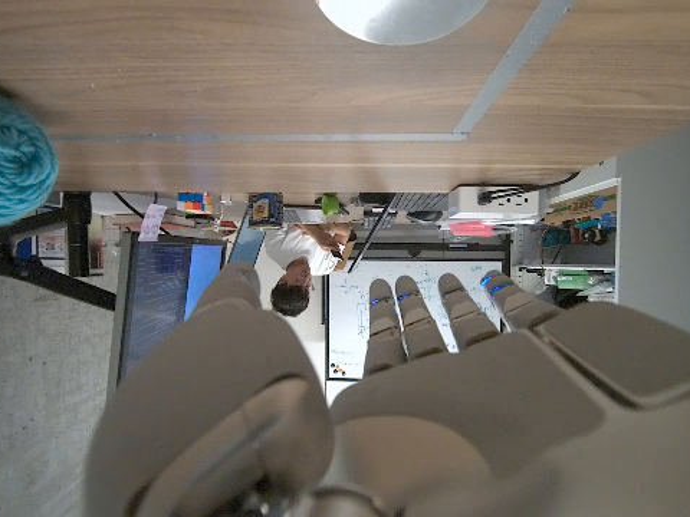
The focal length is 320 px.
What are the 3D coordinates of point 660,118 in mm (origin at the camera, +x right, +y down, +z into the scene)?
(298, -121, 293)

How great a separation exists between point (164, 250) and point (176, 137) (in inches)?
19.91

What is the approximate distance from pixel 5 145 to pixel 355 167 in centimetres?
34.7

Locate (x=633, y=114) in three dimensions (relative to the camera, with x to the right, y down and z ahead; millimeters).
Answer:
(265, -121, 286)

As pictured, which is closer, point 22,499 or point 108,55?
point 108,55

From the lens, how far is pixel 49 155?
0.985 feet

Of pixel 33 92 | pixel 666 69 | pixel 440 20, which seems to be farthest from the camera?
pixel 33 92

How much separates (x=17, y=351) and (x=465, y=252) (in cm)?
214.0

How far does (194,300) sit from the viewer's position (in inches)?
40.38

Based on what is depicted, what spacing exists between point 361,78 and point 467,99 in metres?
0.10

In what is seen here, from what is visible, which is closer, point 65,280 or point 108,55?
point 108,55

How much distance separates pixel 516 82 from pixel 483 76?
29mm

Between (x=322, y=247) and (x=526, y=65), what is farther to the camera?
(x=322, y=247)

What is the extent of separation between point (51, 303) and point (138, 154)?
1184 mm

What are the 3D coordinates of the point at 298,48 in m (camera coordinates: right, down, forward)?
(-0.030, -0.126, 0.216)

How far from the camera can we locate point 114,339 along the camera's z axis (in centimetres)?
65.9

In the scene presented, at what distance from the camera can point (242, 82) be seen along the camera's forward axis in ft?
0.84

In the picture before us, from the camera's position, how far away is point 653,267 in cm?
123.7

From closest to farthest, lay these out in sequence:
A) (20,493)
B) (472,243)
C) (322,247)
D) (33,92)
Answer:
1. (33,92)
2. (20,493)
3. (322,247)
4. (472,243)

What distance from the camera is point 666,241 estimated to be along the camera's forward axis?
4.050 feet

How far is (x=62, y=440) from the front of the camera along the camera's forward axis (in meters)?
1.26

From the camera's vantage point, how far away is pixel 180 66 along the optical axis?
0.793 ft

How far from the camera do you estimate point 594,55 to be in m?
0.21
